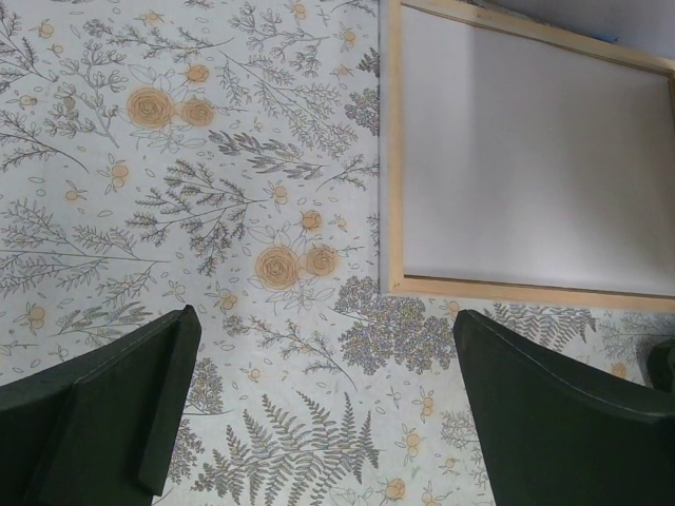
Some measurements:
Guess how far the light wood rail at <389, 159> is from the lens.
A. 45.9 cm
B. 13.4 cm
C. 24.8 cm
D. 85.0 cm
A. 45.9 cm
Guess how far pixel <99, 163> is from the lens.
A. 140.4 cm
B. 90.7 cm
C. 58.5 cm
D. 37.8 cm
D. 37.8 cm
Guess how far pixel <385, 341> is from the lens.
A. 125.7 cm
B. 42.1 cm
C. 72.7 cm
B. 42.1 cm
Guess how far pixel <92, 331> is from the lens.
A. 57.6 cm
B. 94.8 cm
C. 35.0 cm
C. 35.0 cm
